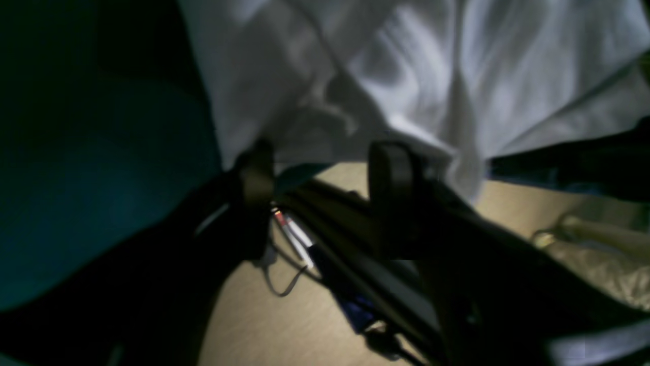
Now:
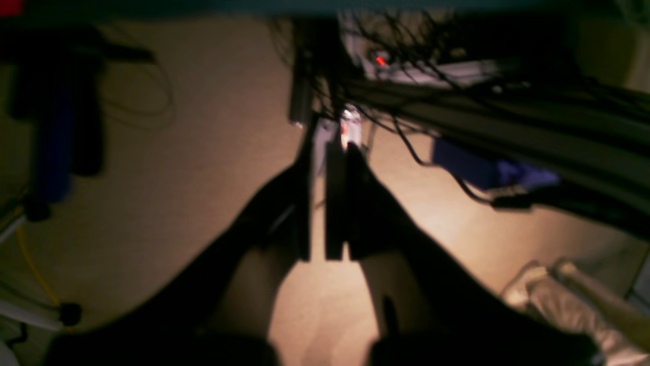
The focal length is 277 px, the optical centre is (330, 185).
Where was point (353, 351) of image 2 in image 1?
out of view
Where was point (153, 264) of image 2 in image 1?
out of view
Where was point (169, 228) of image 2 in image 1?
out of view
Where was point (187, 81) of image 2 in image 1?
hidden
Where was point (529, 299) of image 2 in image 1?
hidden
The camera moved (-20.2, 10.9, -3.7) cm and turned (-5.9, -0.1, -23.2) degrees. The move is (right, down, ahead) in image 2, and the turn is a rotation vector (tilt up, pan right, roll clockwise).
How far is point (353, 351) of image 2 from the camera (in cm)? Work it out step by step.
In image 1: out of view, so can't triangulate
Depth ≈ 125.9 cm
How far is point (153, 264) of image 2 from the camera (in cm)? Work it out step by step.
In image 1: out of view, so can't triangulate
Depth ≈ 81.4 cm
